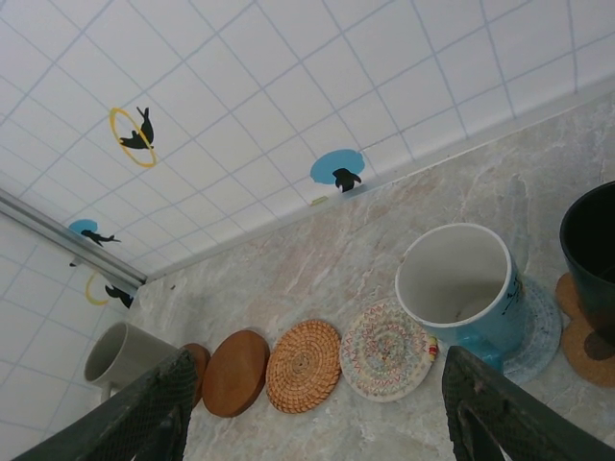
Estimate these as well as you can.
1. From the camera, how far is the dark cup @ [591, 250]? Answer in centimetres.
roughly 26.8cm
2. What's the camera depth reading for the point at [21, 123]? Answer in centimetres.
roughly 57.3cm
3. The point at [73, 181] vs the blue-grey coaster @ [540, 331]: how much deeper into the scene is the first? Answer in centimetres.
roughly 36.2cm
